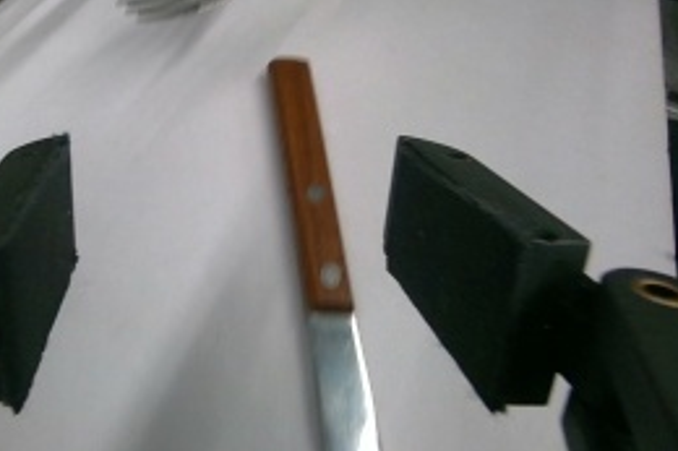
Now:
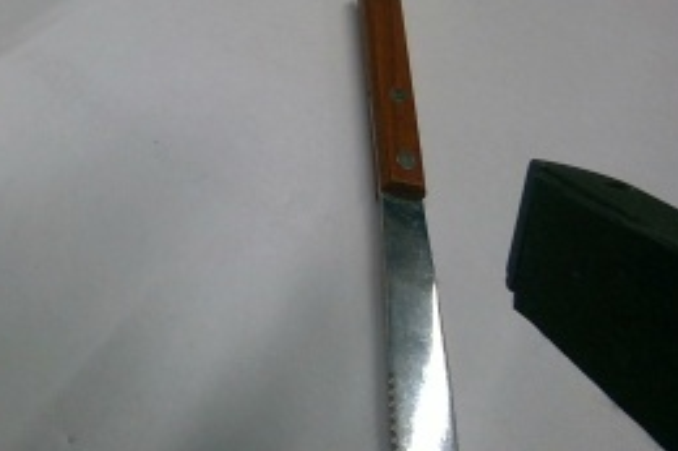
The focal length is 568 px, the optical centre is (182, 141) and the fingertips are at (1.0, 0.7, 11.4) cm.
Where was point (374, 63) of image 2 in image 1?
[288, 154]
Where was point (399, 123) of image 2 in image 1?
[320, 230]
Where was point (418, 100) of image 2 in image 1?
[339, 183]
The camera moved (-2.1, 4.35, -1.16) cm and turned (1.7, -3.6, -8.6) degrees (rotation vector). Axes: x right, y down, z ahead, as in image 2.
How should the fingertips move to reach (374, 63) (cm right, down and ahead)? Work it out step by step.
In image 1: (288, 154)
Lens distortion: small
Corrected for the turn = (288, 154) rotated by (-1.7, 3.6, 8.6) degrees = (321, 190)
Disparity in y = 190 − 63 = 127 px
Pixels from centre = 190 − 141 = 49 px
Depth = (focal length × move down − pixels from centre × move ahead) / disparity = (568 × 4.35 − 49 × (-1.16)) / 127 = (2470.8 − (-56.84)) / 127 = 2527.64 / 127 = 19.9 cm
Right of the camera = (x − centre x) × depth / focal length = (374 − 182) × 19.9 / 568 = 6.7 cm
Down from the camera = (y − centre y) × depth / focal length = (63 − 141) × 19.9 / 568 = -2.7 cm
From the fingertips = (right, down, depth) − fingertips = (6.7, -2.7, 19.9) − (1.0, 0.7, 11.4) = (5.7, -3.4, 8.5) cm
Is that point where the fingertips would close? no
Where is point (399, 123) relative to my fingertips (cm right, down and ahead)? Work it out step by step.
In image 1: (320, 230)
Lens distortion: small
Corrected for the turn = (320, 230) rotated by (-1.7, 3.6, 8.6) degrees = (343, 272)
Disparity in y = 272 − 123 = 149 px
Pixels from centre = 272 − 141 = 131 px
Depth = (focal length × move down − pixels from centre × move ahead) / disparity = (568 × 4.35 − 131 × (-1.16)) / 149 = (2470.8 − (-151.96)) / 149 = 2622.76 / 149 = 17.6 cm
Right of the camera = (x − centre x) × depth / focal length = (399 − 182) × 17.6 / 568 = 6.7 cm
Down from the camera = (y − centre y) × depth / focal length = (123 − 141) × 17.6 / 568 = -0.6 cm
From the fingertips = (right, down, depth) − fingertips = (6.7, -0.6, 17.6) − (1.0, 0.7, 11.4) = (5.7, -1.3, 6.2) cm
Is that point where the fingertips would close? no
